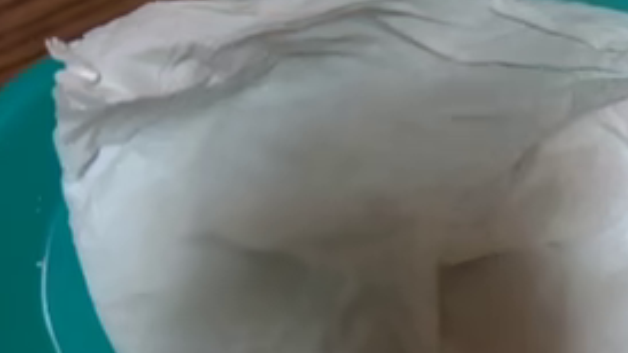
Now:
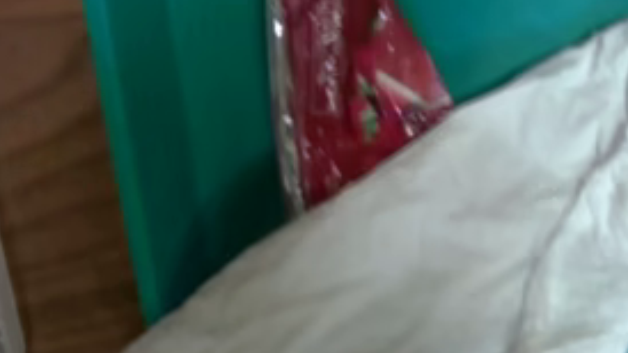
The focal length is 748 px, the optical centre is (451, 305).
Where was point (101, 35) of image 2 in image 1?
out of view
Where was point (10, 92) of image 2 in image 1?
out of view
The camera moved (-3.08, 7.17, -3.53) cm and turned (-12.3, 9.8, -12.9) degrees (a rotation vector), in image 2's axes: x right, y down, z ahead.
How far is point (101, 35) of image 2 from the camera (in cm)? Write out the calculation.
Match in image 1: out of view, so can't triangulate
Estimated depth ≈ 17.5 cm
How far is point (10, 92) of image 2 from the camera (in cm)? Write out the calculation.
Match in image 1: out of view, so can't triangulate
Estimated depth ≈ 19.5 cm
